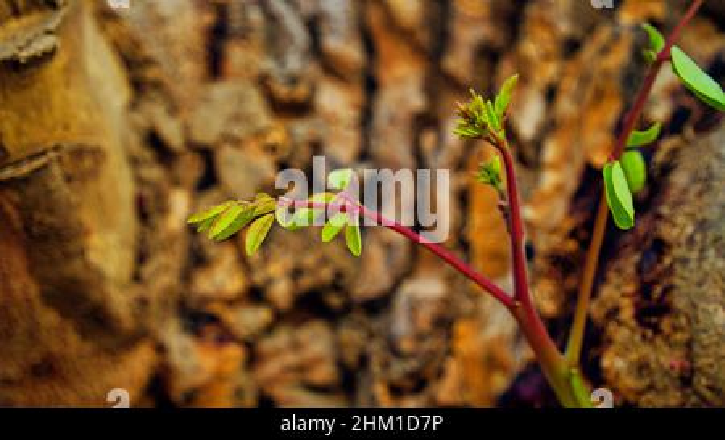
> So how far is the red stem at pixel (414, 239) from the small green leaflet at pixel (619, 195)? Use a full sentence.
distance from the red stem at pixel (414, 239) to the small green leaflet at pixel (619, 195) is roughly 4.4 cm
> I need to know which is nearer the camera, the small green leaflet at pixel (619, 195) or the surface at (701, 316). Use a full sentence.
For the small green leaflet at pixel (619, 195) versus the surface at (701, 316), closer to the camera is the small green leaflet at pixel (619, 195).
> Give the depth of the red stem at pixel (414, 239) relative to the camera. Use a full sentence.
In this image, the depth of the red stem at pixel (414, 239) is roughly 21.3 cm.
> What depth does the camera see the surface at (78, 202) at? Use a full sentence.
From the viewpoint of this photo, the surface at (78, 202) is 25.8 cm away.
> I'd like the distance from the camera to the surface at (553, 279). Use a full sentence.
From the viewpoint of this photo, the surface at (553, 279) is 28.4 cm away.
